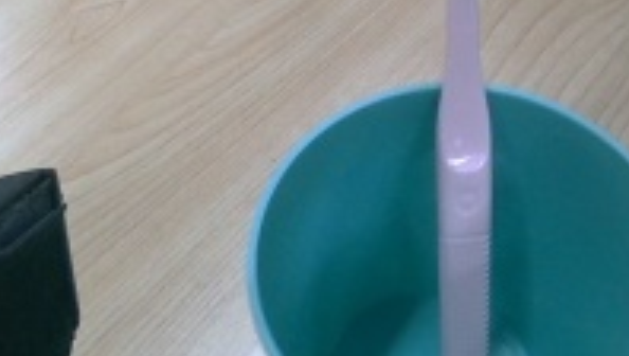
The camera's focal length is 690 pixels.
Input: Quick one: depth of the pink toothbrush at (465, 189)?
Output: 0.152 m from the camera.
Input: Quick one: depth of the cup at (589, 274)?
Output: 0.169 m from the camera.
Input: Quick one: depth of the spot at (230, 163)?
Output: 0.268 m from the camera.
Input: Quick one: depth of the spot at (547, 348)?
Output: 0.200 m from the camera.
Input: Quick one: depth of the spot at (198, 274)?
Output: 0.243 m from the camera.
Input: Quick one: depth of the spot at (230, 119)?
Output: 0.280 m from the camera.
